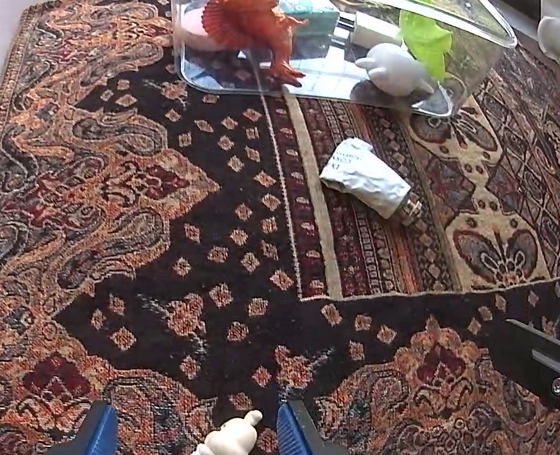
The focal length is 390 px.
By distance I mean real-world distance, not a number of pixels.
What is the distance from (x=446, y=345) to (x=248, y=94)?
0.194 meters

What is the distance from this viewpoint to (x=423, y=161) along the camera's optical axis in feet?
0.835

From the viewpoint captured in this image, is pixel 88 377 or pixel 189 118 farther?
pixel 189 118

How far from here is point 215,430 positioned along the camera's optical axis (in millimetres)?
150

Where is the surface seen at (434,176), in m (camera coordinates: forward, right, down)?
(0.251, 0.106, -0.038)

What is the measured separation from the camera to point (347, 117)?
25.7 cm

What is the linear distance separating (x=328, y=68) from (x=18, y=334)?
0.270m

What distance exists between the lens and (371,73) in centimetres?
24.9

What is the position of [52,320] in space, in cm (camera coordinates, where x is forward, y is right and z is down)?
(15.8, -10.8, 4.2)

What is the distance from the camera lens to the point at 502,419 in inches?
7.12

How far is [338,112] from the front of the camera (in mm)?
258

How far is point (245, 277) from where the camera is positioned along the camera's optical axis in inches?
7.35

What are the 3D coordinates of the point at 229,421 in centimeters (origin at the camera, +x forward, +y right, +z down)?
(14.8, -1.9, 8.1)

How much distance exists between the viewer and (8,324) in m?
0.151

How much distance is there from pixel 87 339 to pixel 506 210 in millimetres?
287

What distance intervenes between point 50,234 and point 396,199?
0.187m

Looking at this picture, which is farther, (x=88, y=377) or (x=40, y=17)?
(x=40, y=17)

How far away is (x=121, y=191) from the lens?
0.643ft

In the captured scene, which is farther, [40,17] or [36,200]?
[40,17]

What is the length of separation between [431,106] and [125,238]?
24.6 centimetres

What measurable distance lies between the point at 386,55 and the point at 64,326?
26.5 centimetres
